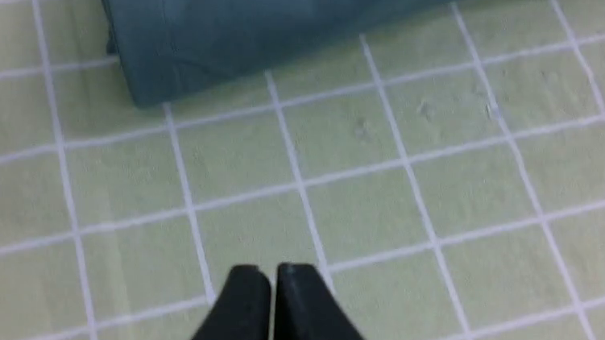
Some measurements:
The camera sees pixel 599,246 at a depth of 0.318 m.
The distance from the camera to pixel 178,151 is 0.312 m.
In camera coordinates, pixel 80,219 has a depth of 0.296 m.
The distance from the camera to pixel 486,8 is 0.354 m.
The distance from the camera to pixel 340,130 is 0.323 m.
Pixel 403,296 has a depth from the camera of 0.301 m.
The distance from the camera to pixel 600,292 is 0.311 m.
